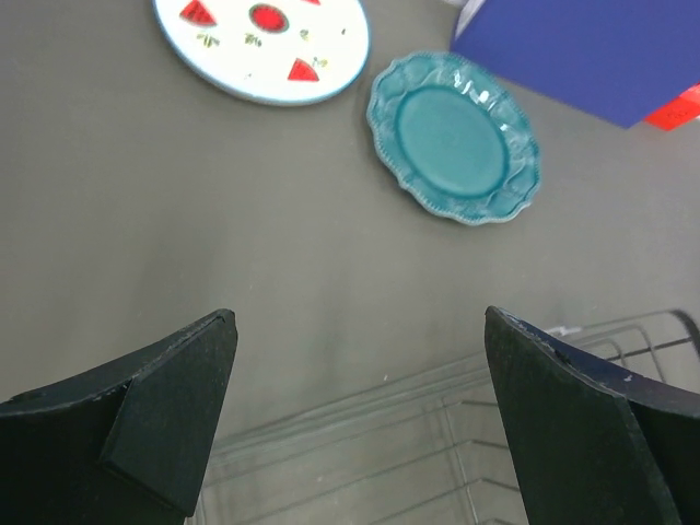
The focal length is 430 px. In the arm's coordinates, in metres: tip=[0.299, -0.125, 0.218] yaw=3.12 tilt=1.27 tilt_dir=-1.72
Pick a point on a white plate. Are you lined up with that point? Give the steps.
White plate: at (276, 51)
Where the gripper would land if it went straight down: (263, 378)
Offset right in the picture ≈ -0.017 m, ignoring height (the point only appears right of the landing spot because of the viewpoint)
Offset up in the picture ≈ 0.305 m
Picture right, in the arm's axes = (cos(yaw), sin(yaw)) = (cos(3.12), sin(3.12)) = (-1.000, 0.022)
Picture up, in the arm's axes = (-sin(yaw), cos(yaw)) = (-0.022, -1.000)
Move = offset right * picture right + offset up * picture up = -0.017 * (-1.000, 0.022) + 0.305 * (-0.022, -1.000) = (0.010, -0.305) m
New position = tip + move = (0.299, -0.125) + (0.010, -0.305) = (0.309, -0.430) m
Distance to move = sqrt(0.010^2 + (-0.305)^2) = 0.305 m
Lined up (within 0.02 m)? 0.305 >= 0.02, so no
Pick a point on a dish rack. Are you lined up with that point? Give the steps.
Dish rack: at (409, 451)
Where the gripper would land if it went straight down: (263, 378)
Offset right in the picture ≈ 0.122 m
Offset up in the picture ≈ -0.052 m
Picture right, in the arm's axes = (cos(yaw), sin(yaw)) = (cos(3.12), sin(3.12)) = (-1.000, 0.022)
Picture up, in the arm's axes = (-sin(yaw), cos(yaw)) = (-0.022, -1.000)
Move = offset right * picture right + offset up * picture up = 0.122 * (-1.000, 0.022) + (-0.052) * (-0.022, -1.000) = (-0.121, 0.055) m
New position = tip + move = (0.299, -0.125) + (-0.121, 0.055) = (0.178, -0.070) m
Distance to move = sqrt((-0.121)^2 + 0.055^2) = 0.133 m
Lined up (within 0.02 m)? 0.133 >= 0.02, so no
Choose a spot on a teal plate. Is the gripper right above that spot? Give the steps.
Teal plate: at (455, 141)
Where the gripper would land if it went straight down: (263, 378)
Offset right in the picture ≈ 0.181 m
Offset up in the picture ≈ 0.252 m
Picture right, in the arm's axes = (cos(yaw), sin(yaw)) = (cos(3.12), sin(3.12)) = (-1.000, 0.022)
Picture up, in the arm's axes = (-sin(yaw), cos(yaw)) = (-0.022, -1.000)
Move = offset right * picture right + offset up * picture up = 0.181 * (-1.000, 0.022) + 0.252 * (-0.022, -1.000) = (-0.187, -0.248) m
New position = tip + move = (0.299, -0.125) + (-0.187, -0.248) = (0.112, -0.373) m
Distance to move = sqrt((-0.187)^2 + (-0.248)^2) = 0.311 m
Lined up (within 0.02 m)? 0.311 >= 0.02, so no
